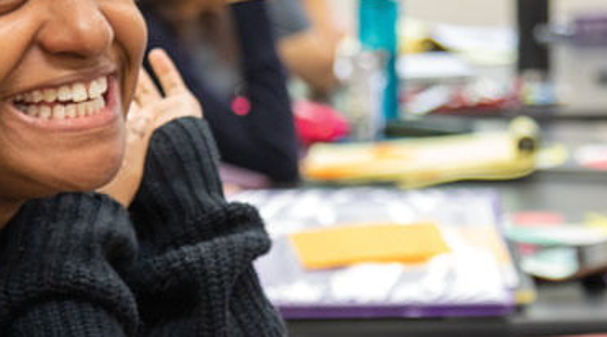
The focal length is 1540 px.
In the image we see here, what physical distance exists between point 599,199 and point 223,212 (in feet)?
3.45

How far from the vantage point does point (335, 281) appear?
164 centimetres

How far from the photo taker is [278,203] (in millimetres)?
2010

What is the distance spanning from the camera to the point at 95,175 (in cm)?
105

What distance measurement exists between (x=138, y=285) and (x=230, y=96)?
145cm

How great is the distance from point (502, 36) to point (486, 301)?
105 inches

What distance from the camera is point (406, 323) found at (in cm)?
154

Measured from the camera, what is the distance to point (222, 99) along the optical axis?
7.72ft

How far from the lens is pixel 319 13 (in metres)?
3.59

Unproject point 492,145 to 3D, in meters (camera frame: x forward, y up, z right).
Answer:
(2.39, 0.04, 0.29)

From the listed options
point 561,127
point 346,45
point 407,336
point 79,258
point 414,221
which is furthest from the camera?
point 346,45

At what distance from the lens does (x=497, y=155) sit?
7.61ft

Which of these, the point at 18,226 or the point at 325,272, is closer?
the point at 18,226

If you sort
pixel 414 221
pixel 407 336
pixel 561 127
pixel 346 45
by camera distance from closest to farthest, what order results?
pixel 407 336 → pixel 414 221 → pixel 561 127 → pixel 346 45

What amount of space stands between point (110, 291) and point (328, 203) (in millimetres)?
945

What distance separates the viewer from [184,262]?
112 cm

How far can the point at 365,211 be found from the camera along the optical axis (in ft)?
6.33

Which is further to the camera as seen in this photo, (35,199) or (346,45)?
(346,45)

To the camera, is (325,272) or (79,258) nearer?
(79,258)

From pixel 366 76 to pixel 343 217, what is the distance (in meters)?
0.77

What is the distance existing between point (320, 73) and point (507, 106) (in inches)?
18.1

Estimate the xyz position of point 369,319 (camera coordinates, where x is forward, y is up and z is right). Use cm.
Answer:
(155, -15, 7)

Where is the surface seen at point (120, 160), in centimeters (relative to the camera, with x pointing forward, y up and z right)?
(107, 1, -13)
